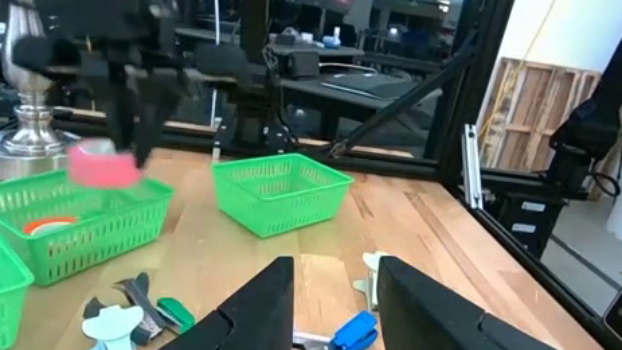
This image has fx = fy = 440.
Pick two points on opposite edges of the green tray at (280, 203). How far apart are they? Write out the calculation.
Physical size ≈ 17.2 cm
Edge pixels: (217, 203), (350, 184)
Size in pixels = √((350 - 217)² + (203 - 184)²) = 134 px
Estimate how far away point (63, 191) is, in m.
0.464
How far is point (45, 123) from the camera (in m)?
0.586
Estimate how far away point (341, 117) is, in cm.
115.1
